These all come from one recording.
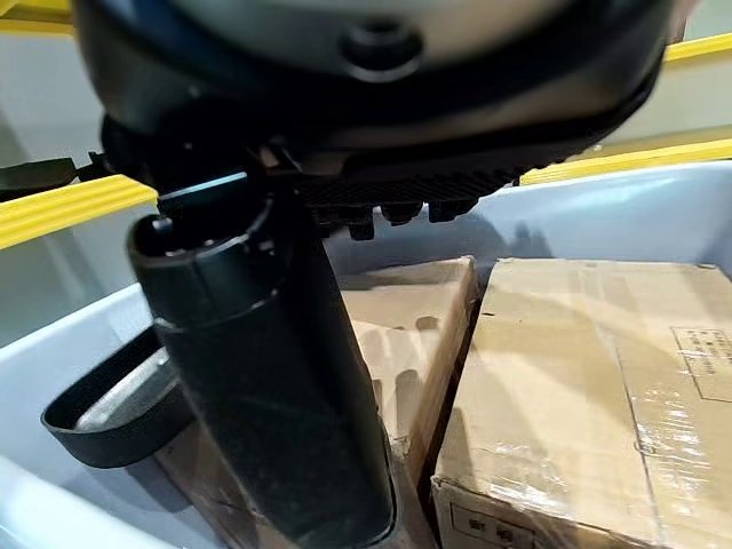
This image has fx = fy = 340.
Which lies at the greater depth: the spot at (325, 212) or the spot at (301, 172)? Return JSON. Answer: {"result": "spot at (325, 212)"}
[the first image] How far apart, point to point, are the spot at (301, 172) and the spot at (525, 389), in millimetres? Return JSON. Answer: {"result_mm": 217}
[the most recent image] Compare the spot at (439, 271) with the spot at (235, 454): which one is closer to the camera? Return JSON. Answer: {"result": "spot at (235, 454)"}
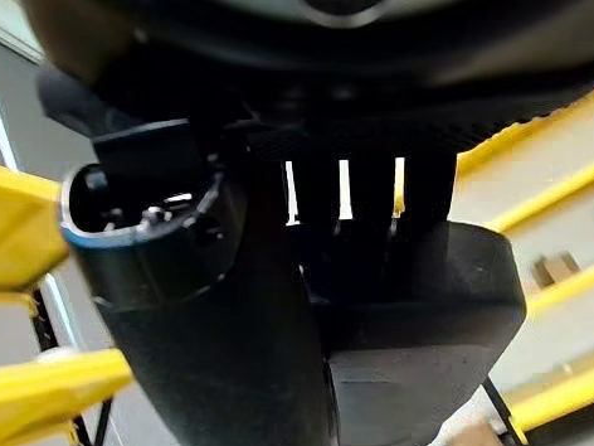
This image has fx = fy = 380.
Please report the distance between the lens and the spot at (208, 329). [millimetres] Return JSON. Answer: {"result_mm": 71}
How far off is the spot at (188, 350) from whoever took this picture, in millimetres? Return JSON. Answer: {"result_mm": 73}
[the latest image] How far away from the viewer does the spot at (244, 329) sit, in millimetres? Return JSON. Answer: {"result_mm": 72}
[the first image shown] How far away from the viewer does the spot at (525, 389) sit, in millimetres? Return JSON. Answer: {"result_mm": 223}
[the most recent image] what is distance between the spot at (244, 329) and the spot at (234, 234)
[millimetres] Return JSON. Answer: {"result_mm": 20}
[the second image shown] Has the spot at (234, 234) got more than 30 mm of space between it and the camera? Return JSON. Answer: {"result": true}
